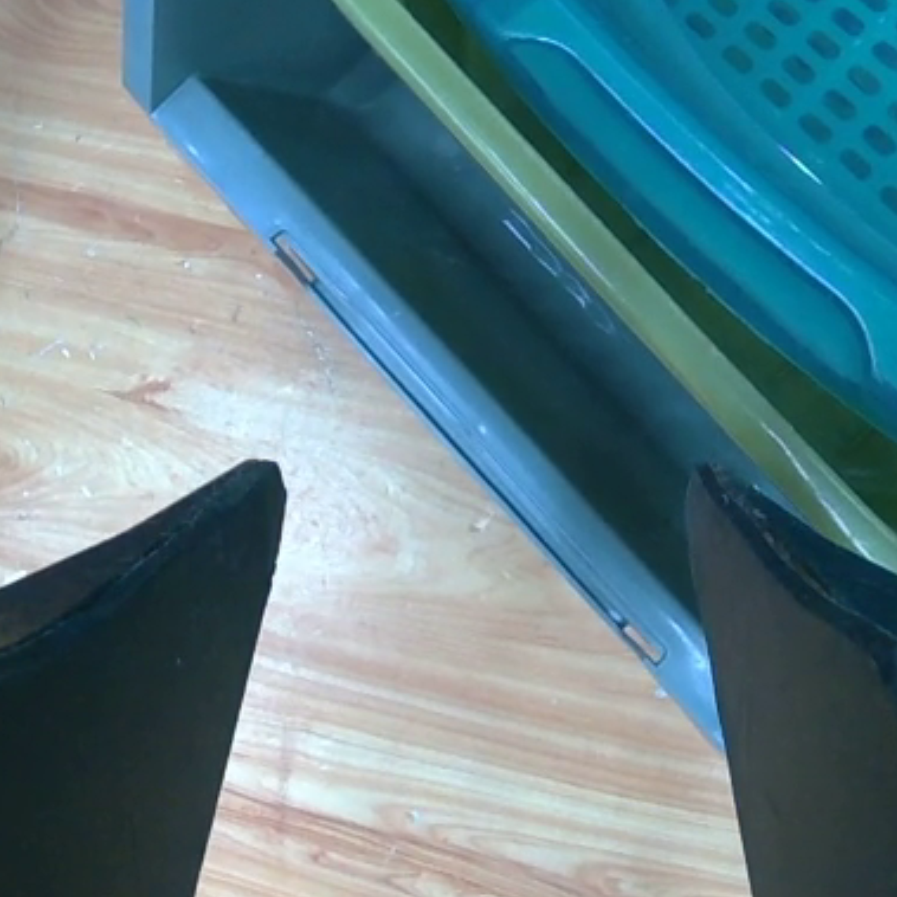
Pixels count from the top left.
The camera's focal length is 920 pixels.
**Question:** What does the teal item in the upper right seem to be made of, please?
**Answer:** It seems to be made of glossy plastic.

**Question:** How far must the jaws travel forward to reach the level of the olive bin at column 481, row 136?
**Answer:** 5.8 cm along the approach axis.

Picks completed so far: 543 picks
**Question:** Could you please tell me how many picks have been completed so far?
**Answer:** 543 picks.

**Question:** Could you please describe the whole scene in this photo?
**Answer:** Two dark gripper jaws reach in from the bottom corners over a surface with a light wood-grain pattern. Between and beyond them is a grey-blue container set diagonally, with an olive-yellow rim beside it. A glossy teal item with rows of small holes fills the upper right corner.

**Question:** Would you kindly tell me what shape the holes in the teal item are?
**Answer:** Small rounded ovals.

